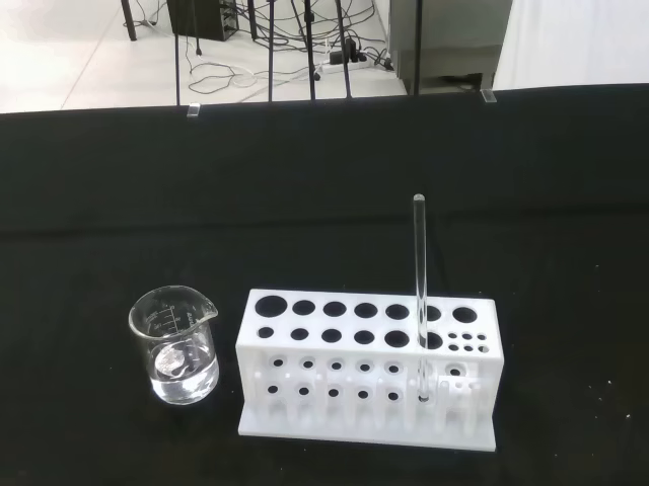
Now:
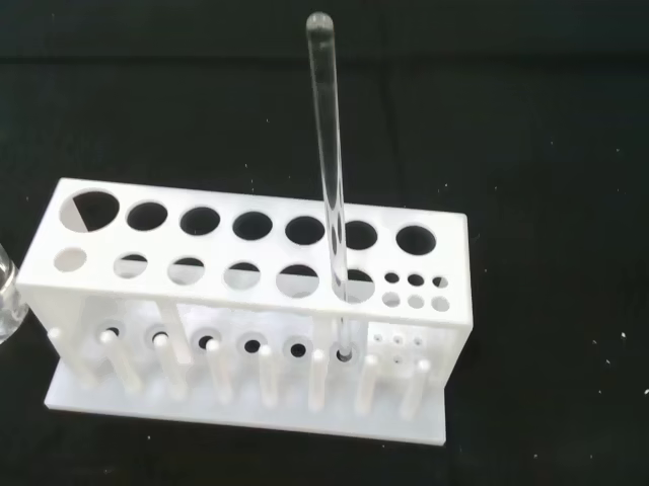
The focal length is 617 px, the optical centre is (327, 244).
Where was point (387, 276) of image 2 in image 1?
[450, 335]
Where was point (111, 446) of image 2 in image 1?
[281, 455]
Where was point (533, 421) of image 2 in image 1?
[553, 436]
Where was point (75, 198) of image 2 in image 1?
[261, 299]
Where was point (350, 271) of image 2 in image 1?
[428, 333]
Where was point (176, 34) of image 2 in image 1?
[288, 205]
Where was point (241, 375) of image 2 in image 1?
[362, 409]
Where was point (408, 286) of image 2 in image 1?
[462, 339]
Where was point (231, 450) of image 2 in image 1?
[357, 456]
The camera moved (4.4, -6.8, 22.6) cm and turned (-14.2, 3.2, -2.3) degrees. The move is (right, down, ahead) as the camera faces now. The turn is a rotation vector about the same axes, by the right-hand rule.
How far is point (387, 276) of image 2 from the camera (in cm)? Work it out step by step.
Same point in image 1: (450, 335)
Lens distortion: small
Without the rotation = (450, 335) rotated by (14.2, -3.2, 2.3) degrees = (413, 185)
Parallax in y = 185 - 276 = -91 px
Pixels from centre = 185 - 244 = -59 px
Depth = (focal length · move down - pixels from centre · move ahead) / parallax = (617 · (-6.8) - (-59) · 22.6) / (-91) = (-4195.6 - (-1333.4)) / (-91) = -2862.2 / (-91) = 31.5 cm
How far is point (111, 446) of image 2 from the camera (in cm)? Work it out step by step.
Same point in image 1: (281, 455)
Lens distortion: small
Without the rotation = (281, 455) rotated by (14.2, -3.2, 2.3) degrees = (244, 293)
Parallax in y = 293 - 446 = -153 px
Pixels from centre = 293 - 244 = 49 px
Depth = (focal length · move down - pixels from centre · move ahead) / parallax = (617 · (-6.8) - 49 · 22.6) / (-153) = (-4195.6 - 1107.4) / (-153) = -5303 / (-153) = 34.7 cm
